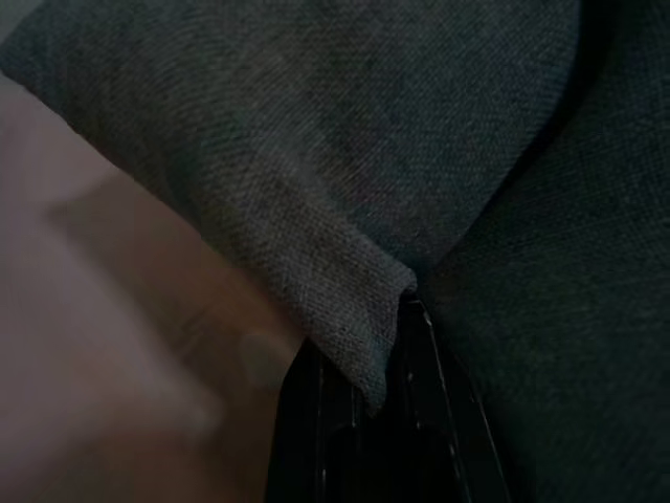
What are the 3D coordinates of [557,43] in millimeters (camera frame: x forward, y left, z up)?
(74, -38, 36)

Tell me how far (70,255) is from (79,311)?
30 mm

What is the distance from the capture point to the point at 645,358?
0.064 meters

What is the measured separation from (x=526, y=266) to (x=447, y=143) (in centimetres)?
2.7

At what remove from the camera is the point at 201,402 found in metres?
0.120

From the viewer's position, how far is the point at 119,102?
0.066 metres

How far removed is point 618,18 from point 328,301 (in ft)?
0.225

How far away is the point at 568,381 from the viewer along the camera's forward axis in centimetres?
6.9

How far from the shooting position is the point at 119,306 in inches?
5.56

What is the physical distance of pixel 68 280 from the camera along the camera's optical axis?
0.150 metres

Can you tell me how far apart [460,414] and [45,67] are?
0.087 m

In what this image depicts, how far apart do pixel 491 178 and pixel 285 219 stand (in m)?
0.042

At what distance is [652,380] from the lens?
0.207 ft

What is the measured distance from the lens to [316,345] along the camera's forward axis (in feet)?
0.230

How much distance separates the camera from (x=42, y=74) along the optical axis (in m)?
0.071

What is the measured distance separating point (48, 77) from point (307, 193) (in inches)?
1.90

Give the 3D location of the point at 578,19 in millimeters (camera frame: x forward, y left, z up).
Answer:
(74, -41, 40)

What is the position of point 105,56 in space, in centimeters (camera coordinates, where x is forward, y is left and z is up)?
(6.5, 3.6, 3.0)
